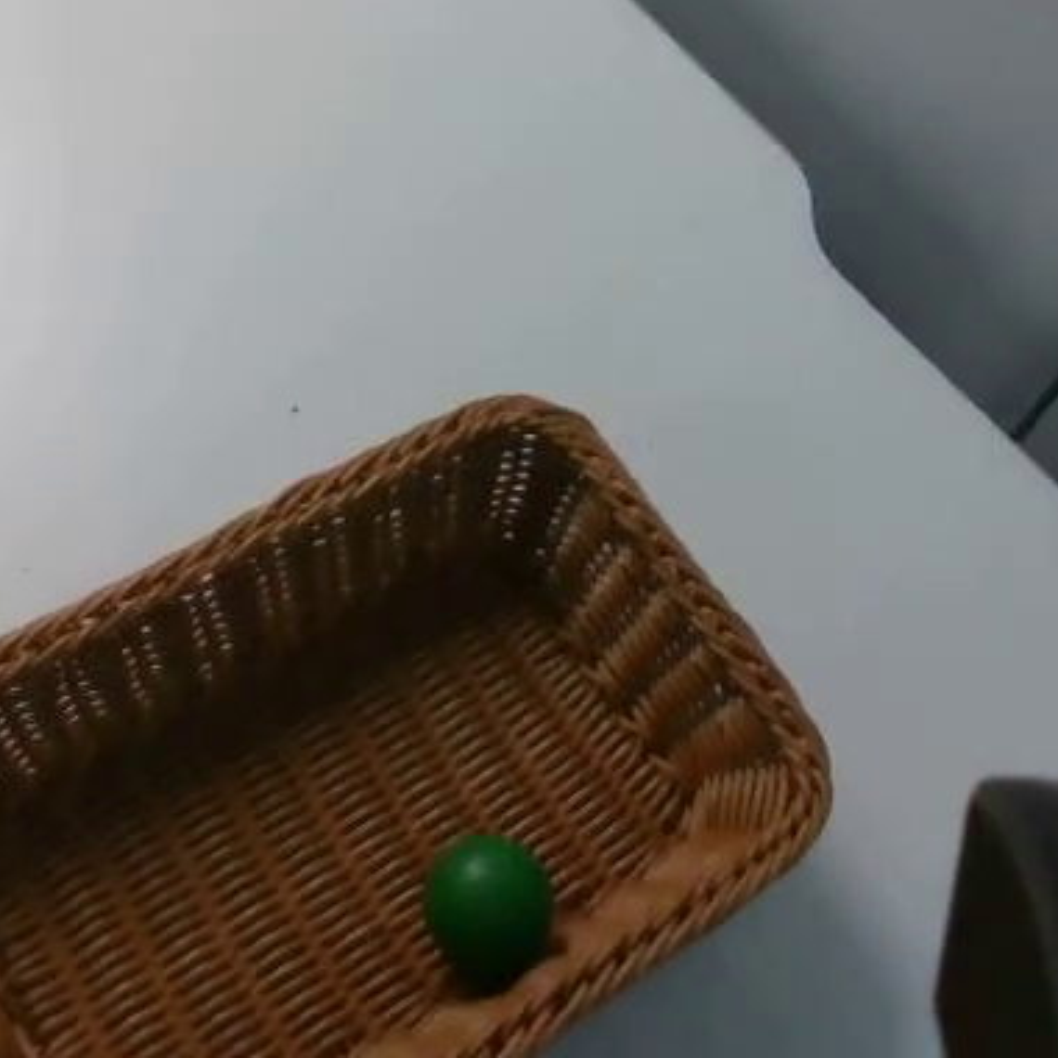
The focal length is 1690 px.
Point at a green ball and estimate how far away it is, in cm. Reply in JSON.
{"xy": [485, 897], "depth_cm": 53.8}
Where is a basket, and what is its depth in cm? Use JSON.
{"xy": [146, 828], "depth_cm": 57.6}
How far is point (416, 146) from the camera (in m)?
0.760
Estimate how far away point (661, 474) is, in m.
0.687
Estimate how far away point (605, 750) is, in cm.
61.2
